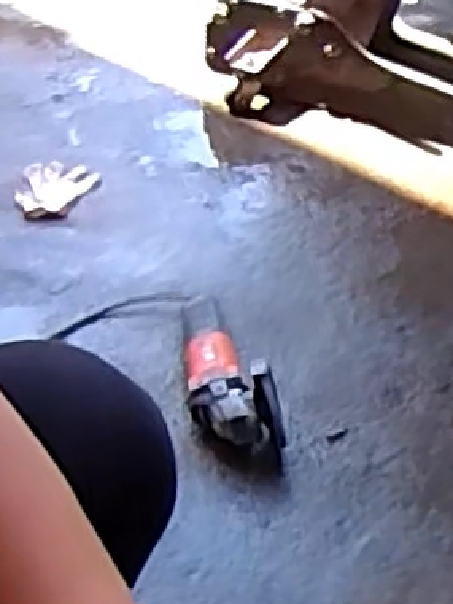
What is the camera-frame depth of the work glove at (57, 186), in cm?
161.0
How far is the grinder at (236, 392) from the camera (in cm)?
122.0
